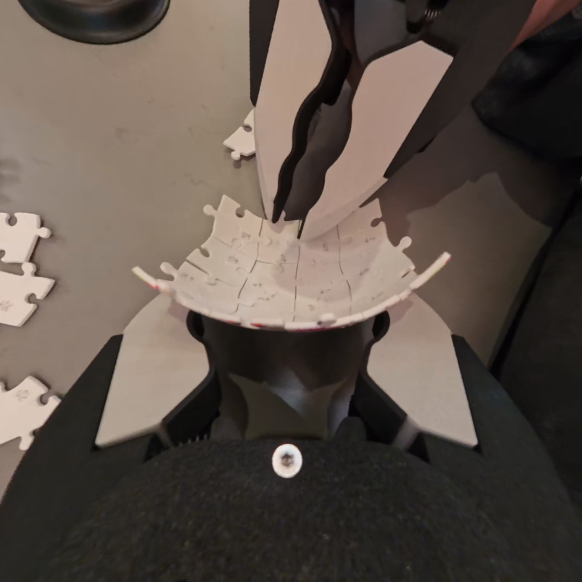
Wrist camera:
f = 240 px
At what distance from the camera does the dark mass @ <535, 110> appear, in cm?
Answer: 16.5 centimeters.
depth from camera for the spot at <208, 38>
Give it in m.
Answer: 0.167 meters.
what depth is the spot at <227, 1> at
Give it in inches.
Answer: 6.8 inches.
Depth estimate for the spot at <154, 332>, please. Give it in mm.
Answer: 85 millimeters.
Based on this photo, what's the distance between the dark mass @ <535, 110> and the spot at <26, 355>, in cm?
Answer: 33.8 centimeters.
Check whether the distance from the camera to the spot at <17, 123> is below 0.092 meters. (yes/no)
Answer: No.
